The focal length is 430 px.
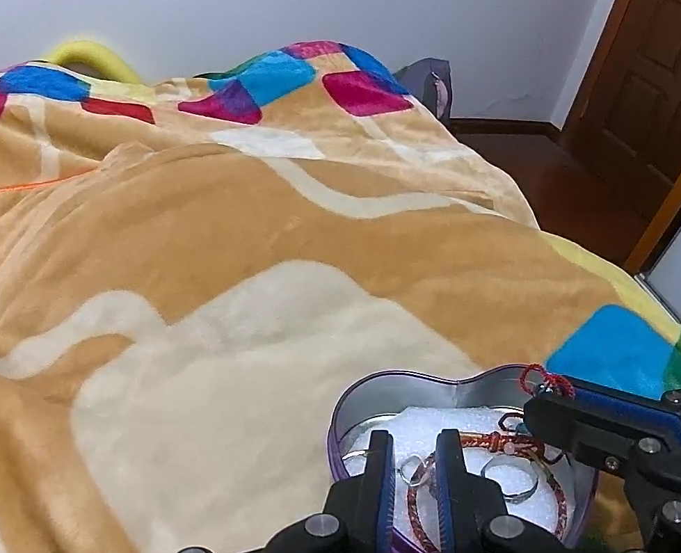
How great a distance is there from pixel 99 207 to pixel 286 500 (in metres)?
0.195

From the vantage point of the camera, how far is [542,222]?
140.8cm

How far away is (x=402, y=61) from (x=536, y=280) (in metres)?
1.475

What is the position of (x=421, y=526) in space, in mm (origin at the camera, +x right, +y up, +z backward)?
(24, -79, -117)

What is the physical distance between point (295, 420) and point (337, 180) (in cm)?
17.0

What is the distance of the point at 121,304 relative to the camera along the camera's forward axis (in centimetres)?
19.8

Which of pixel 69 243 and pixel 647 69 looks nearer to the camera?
pixel 69 243

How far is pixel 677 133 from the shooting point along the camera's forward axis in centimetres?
127.7

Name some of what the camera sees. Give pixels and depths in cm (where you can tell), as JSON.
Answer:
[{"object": "red braided bracelet", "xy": [422, 518]}, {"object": "heart-shaped purple tin", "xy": [359, 393], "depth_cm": 15.4}]

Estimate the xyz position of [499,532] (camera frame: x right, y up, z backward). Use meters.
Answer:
(0.029, -0.048, -0.066)

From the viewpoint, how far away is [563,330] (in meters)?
0.212

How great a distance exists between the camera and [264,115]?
23.12 inches

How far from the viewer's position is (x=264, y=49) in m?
1.240

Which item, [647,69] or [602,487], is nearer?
[602,487]

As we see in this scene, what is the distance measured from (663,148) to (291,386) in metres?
1.880

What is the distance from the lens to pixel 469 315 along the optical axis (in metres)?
0.216

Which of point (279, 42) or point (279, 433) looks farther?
point (279, 42)

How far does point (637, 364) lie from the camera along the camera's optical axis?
0.196 m
